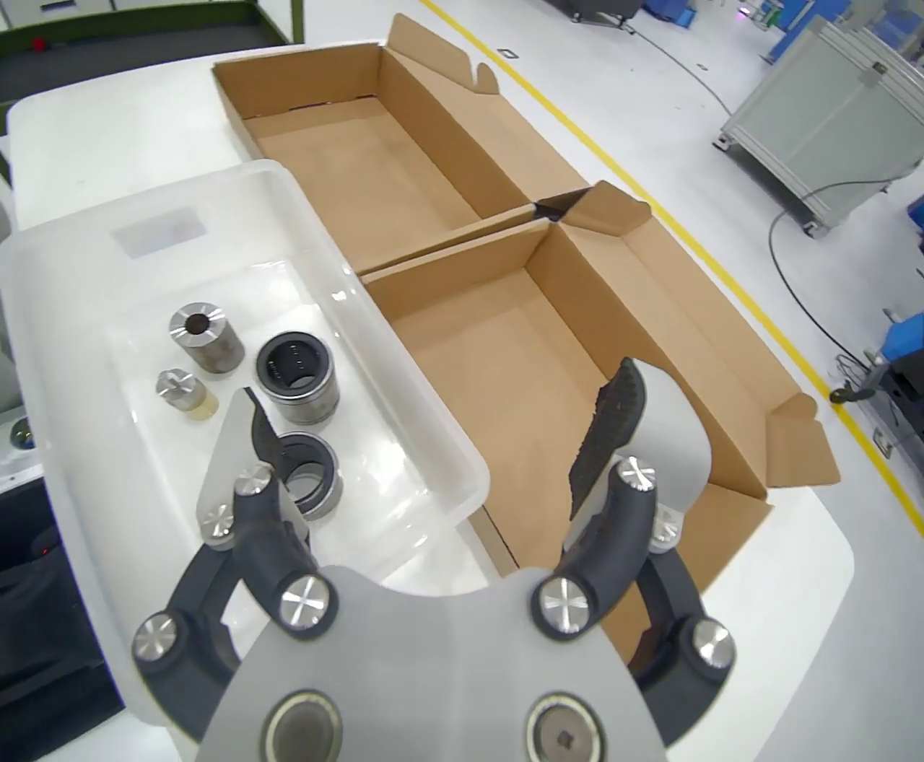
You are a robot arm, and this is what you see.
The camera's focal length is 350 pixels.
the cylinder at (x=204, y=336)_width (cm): 4
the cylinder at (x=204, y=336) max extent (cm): 6
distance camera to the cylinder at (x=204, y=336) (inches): 10
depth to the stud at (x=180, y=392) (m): 0.24
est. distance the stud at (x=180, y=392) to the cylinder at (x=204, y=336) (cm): 4
